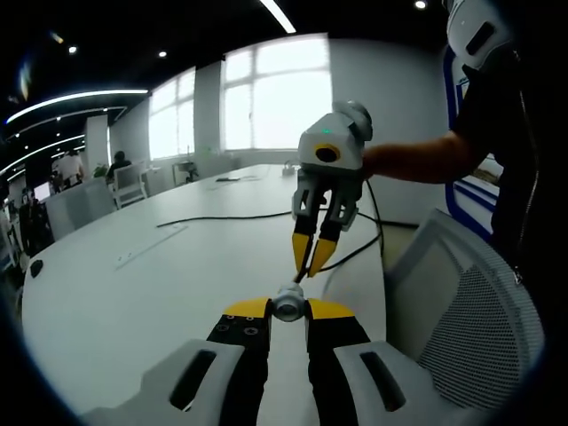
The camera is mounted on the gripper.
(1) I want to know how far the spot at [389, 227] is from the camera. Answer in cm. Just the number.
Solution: 240
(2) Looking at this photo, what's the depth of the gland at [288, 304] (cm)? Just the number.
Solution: 11
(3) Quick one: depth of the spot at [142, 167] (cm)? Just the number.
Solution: 233
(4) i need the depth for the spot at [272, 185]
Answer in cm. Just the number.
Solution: 112
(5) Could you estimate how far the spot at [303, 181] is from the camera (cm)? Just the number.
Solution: 23
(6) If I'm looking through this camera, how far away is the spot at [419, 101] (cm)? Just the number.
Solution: 159
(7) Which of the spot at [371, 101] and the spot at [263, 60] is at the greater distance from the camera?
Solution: spot at [263, 60]
